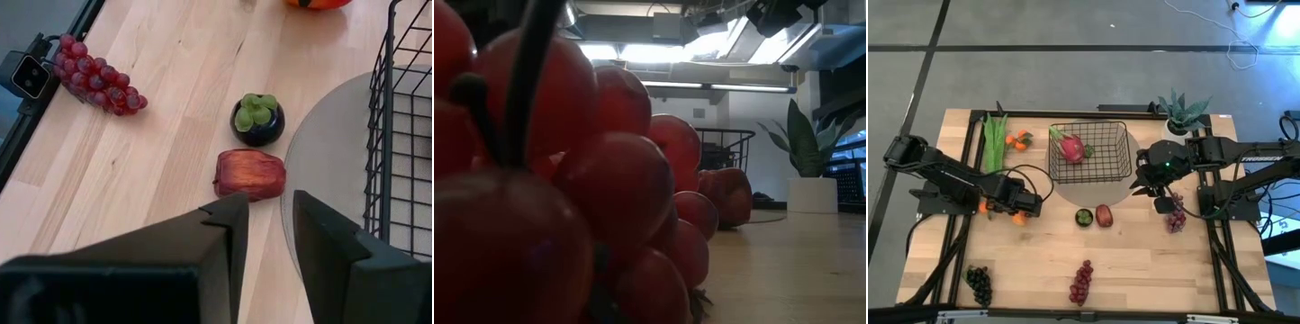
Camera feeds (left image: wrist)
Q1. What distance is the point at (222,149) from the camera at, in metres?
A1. 0.368

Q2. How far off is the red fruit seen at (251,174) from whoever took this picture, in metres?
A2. 0.296

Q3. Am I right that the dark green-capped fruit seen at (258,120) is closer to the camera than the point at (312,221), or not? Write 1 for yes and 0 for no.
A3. 0

